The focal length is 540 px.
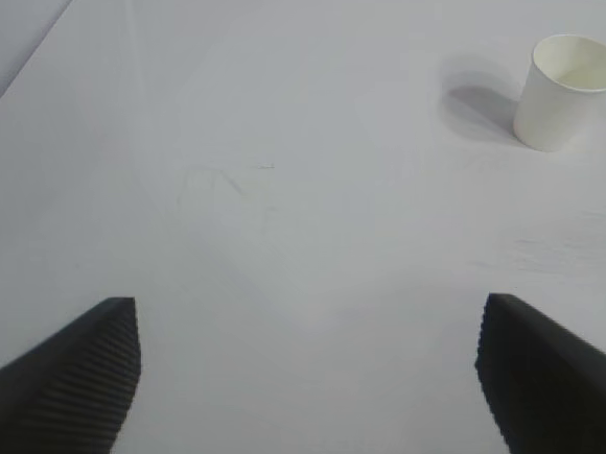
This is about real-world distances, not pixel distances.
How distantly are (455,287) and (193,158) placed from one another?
256 mm

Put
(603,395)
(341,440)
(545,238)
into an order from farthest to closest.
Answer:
1. (545,238)
2. (341,440)
3. (603,395)

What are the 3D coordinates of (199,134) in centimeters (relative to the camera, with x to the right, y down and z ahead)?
(-9.9, -8.9, 51.4)

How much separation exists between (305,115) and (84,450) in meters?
0.458

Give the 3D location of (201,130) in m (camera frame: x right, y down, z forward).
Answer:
(-0.098, -0.092, 0.517)

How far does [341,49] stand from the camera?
0.591 metres

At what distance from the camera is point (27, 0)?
1.948 feet

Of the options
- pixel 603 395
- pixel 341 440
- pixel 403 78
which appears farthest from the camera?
pixel 403 78

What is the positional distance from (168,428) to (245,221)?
16.9 centimetres

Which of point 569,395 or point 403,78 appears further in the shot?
point 403,78

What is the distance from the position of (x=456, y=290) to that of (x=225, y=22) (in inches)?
15.98

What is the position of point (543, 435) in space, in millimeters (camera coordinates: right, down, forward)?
(43, 37, 97)

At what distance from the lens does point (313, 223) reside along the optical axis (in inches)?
17.88

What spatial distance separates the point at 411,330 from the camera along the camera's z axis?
399 mm

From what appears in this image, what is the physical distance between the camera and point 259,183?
0.479m

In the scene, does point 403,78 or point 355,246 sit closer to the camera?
point 355,246

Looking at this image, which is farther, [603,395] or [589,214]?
[589,214]

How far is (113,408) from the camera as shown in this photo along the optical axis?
111 millimetres

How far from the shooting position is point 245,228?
45.1 centimetres

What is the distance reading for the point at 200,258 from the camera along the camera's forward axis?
43.4cm

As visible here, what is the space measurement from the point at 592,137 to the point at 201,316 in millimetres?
400

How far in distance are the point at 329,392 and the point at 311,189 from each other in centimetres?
17.8

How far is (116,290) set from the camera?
0.417 metres
